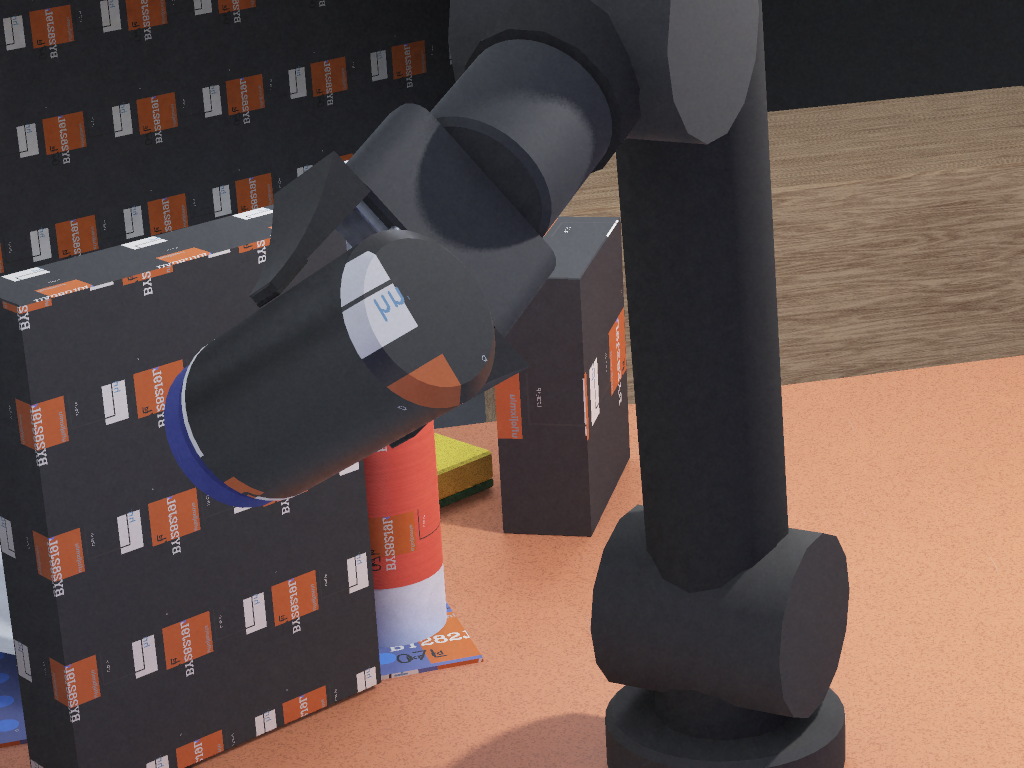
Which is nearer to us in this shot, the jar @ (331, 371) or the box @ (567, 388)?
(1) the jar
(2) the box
1

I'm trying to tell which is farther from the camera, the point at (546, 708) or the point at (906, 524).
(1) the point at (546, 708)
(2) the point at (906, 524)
2

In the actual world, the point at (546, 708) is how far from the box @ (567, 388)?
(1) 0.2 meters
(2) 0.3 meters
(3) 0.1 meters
2

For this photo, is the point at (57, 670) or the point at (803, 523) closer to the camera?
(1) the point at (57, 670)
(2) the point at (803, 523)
1

